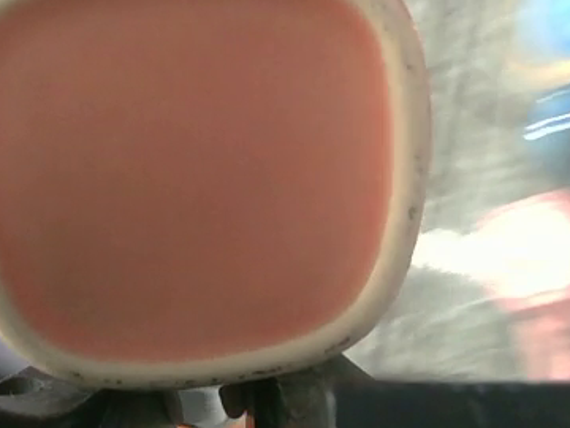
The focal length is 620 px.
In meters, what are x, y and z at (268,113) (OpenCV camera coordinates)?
(-0.002, -0.011, 0.070)

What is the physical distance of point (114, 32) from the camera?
6.5 cm

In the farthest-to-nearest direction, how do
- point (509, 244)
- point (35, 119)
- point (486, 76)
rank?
1. point (486, 76)
2. point (509, 244)
3. point (35, 119)

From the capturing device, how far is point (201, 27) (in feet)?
0.217

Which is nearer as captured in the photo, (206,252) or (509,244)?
(206,252)

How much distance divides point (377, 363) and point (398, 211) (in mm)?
500

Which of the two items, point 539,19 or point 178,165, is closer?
point 178,165

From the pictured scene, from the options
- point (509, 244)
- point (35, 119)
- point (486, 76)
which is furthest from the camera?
point (486, 76)

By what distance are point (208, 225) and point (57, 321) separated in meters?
0.022

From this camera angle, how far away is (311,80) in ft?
0.230

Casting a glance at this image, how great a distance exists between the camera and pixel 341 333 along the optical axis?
0.081 meters

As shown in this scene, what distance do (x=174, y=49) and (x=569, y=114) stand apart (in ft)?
1.106

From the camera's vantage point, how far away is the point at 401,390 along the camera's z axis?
0.113 ft

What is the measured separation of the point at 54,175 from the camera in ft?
0.227

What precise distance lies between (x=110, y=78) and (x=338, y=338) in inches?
1.69

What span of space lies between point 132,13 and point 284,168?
24 mm

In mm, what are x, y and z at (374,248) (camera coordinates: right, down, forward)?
(11, 4, 78)

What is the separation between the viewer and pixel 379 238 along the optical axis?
7.8 centimetres

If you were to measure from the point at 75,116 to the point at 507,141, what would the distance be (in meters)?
0.493

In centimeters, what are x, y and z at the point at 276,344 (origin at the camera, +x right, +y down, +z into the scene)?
(-0.1, 1.7, 8.0)

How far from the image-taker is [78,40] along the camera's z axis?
0.065m

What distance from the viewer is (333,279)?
0.257 ft

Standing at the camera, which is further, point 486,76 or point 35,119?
point 486,76
